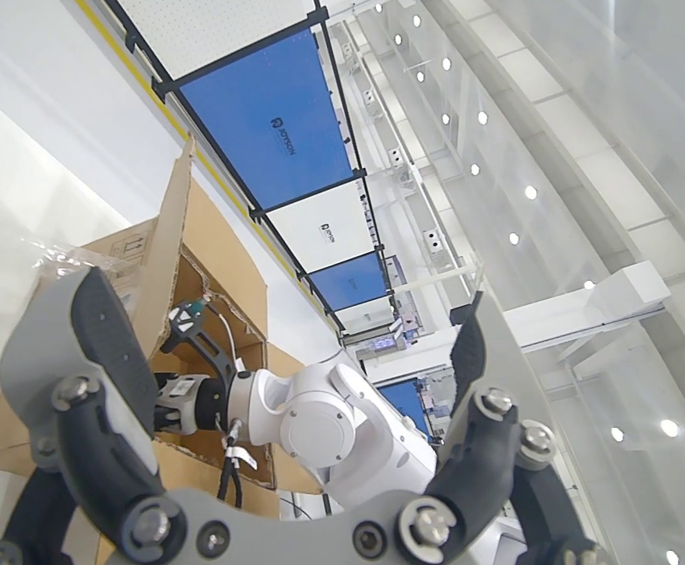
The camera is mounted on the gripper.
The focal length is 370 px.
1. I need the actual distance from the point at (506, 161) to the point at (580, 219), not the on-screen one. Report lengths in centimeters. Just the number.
138
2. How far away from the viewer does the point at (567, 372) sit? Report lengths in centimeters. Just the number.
624
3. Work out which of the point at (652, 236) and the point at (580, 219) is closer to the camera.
point at (652, 236)
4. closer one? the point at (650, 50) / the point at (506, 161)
point at (650, 50)
